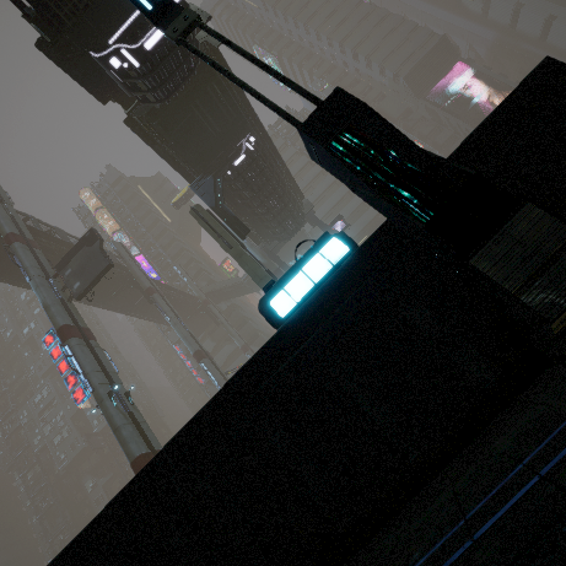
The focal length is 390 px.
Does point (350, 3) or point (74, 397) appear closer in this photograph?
point (74, 397)

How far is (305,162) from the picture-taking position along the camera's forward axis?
64.1 metres

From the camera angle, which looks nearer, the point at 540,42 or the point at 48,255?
the point at 48,255

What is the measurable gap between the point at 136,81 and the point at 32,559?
97.2m

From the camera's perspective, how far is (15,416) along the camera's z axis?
75.5m

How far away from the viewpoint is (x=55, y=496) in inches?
2585

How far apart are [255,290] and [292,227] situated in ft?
94.2

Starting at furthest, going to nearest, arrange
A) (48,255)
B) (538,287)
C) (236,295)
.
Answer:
(236,295) > (48,255) > (538,287)

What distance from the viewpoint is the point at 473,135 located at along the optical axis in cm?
426

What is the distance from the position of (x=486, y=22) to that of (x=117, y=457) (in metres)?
108

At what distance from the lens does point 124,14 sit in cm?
1310

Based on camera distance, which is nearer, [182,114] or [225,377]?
[182,114]

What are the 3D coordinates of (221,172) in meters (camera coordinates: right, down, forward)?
(-3.64, -6.48, 22.60)

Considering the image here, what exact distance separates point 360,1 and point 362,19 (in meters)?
3.92

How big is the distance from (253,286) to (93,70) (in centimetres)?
4557

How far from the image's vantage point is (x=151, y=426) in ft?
238

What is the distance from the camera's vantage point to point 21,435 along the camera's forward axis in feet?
246

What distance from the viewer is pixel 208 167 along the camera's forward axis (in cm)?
2273

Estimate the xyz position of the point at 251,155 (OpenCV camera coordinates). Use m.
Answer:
(-1.97, -7.67, 23.23)

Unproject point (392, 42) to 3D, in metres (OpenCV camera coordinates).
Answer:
(17.45, -38.91, 62.98)

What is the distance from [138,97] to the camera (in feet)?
52.6

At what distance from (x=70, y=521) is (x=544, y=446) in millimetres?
81998

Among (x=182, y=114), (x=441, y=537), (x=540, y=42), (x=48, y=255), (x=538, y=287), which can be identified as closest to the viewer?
(x=441, y=537)
